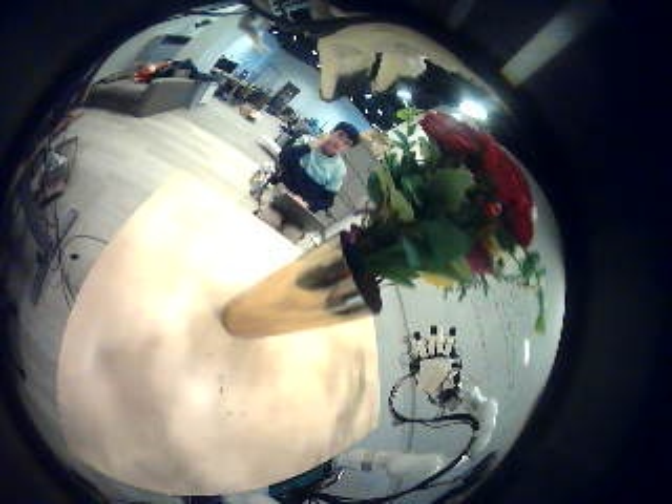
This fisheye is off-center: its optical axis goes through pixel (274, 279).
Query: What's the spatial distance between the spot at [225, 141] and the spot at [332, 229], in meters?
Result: approx 2.168 meters
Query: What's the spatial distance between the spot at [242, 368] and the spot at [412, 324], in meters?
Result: approx 1.456 meters
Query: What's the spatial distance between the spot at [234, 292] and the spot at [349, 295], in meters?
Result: approx 0.261 meters
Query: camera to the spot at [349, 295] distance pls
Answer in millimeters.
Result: About 145 millimeters from the camera.
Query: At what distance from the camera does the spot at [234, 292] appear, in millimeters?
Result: It's roughly 344 millimeters from the lens.
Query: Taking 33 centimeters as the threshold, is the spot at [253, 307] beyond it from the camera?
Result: No
